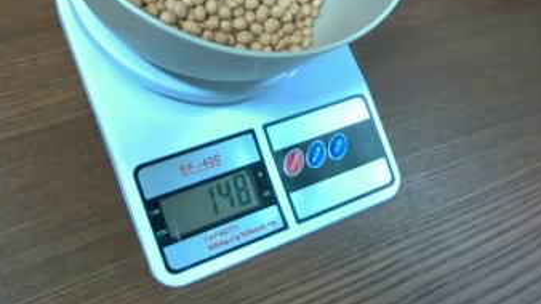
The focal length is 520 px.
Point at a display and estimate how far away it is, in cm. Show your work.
Position in the image: (224, 196)
Edge pixels: (166, 220), (254, 185)
Size in the image = sqrt((254 - 166)^2 + (220 - 185)^2) = 95 px
True size ≈ 4.9 cm
Distance from the camera = focal length * true size / size in the image = 520 * 4.9 / 95 = 26.8 cm
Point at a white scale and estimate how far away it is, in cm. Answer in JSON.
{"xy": [253, 160], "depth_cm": 27.1}
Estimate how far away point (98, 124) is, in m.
0.26
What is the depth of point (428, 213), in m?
0.31
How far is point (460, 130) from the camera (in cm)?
33.6
